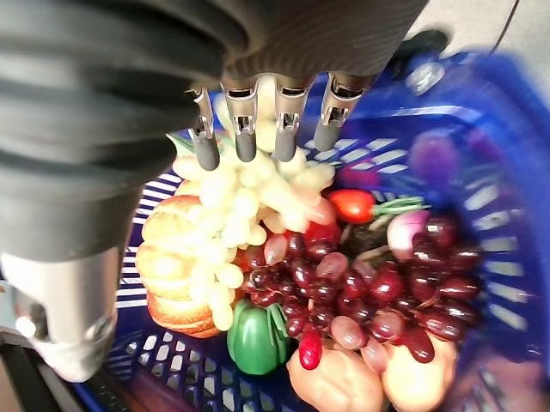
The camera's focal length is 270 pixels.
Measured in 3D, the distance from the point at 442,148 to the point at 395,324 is 14.2 cm.
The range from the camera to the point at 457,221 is 23.6 cm.
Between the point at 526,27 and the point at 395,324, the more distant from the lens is the point at 526,27.
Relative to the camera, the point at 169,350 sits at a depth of 36.0 cm.
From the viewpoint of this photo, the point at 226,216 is 27.4 cm away.
